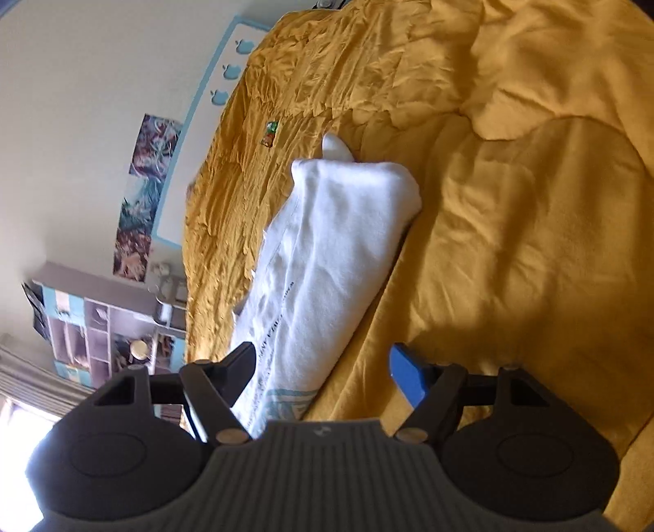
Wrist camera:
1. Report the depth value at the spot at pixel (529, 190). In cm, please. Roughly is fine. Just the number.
10
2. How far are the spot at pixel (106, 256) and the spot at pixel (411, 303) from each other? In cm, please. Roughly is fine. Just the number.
244
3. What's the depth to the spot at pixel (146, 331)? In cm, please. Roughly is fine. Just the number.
213
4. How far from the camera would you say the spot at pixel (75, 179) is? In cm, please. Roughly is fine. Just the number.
153
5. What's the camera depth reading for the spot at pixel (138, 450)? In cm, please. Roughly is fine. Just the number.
5
